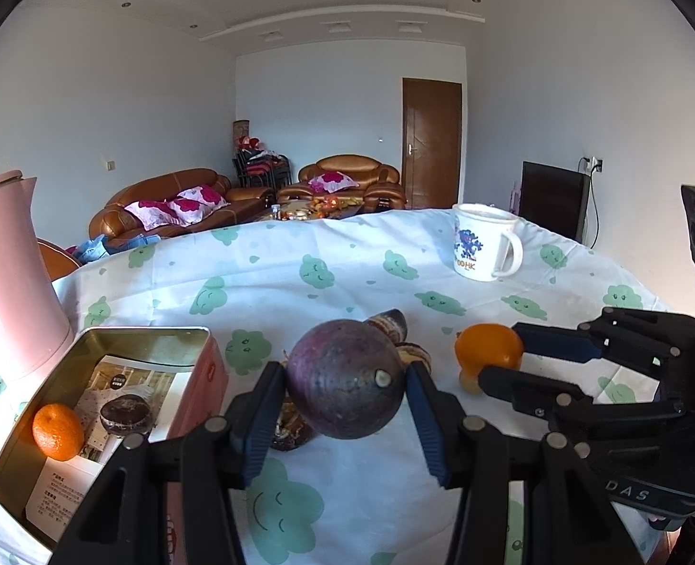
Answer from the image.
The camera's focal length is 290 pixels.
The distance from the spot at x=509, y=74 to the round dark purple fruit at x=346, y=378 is 11.4 feet.
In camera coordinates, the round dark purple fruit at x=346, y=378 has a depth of 0.3 feet.
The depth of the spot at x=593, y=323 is 0.4 feet.
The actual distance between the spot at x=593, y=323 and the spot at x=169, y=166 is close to 12.0 feet.
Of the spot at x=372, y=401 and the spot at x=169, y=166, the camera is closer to the spot at x=372, y=401.
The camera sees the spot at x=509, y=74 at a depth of 7.0 feet.
